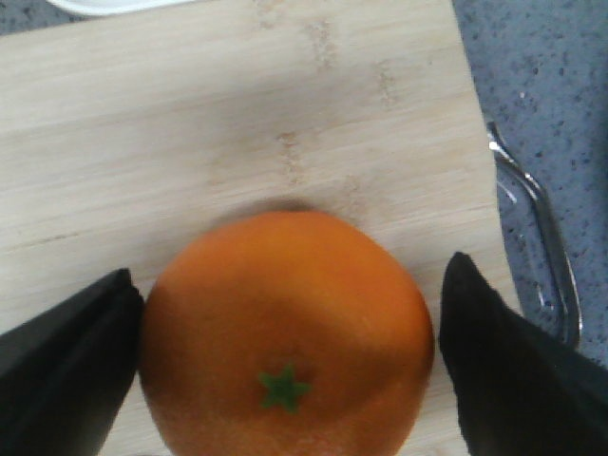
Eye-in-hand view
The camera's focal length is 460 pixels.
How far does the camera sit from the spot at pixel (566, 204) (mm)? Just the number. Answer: 181
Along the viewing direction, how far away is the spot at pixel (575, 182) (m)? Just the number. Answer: 0.182
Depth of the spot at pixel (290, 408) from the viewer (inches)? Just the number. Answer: 3.8
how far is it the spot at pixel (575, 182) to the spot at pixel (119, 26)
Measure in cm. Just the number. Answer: 17.8
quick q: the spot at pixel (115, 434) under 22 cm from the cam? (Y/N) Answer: Y.
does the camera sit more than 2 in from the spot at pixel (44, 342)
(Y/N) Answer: Y.
